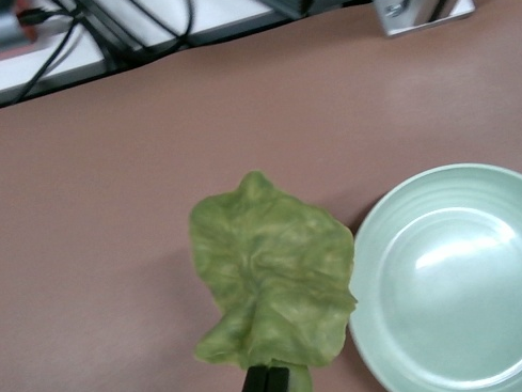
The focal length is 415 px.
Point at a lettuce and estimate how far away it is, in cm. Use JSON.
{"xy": [275, 275], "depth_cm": 17.1}
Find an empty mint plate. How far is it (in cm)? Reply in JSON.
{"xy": [476, 296], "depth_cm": 33.0}
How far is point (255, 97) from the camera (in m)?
0.357
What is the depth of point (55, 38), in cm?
35.8
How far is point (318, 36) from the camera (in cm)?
36.5
